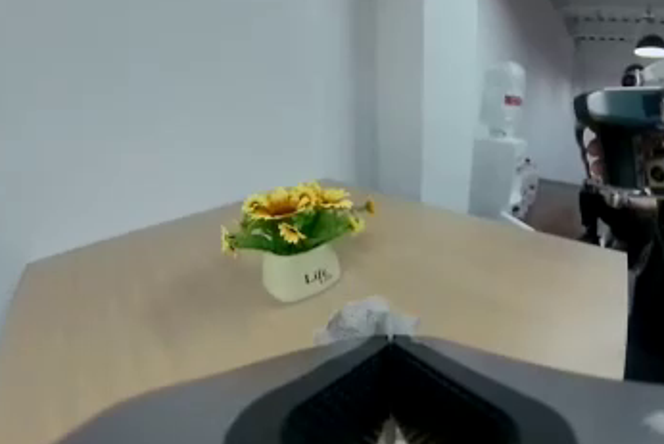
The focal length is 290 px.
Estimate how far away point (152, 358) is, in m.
0.292
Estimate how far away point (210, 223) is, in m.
0.720
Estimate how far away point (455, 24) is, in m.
1.176
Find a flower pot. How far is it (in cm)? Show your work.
Location: (290, 279)
Endpoints: (263, 279), (339, 269)
Apparent size = √((339 - 263)² + (279 - 269)²) = 77 px
Physical size ≈ 12.2 cm
Depth = focal length × physical size / apparent size = 290 × 12.2 / 77 = 45.9 cm
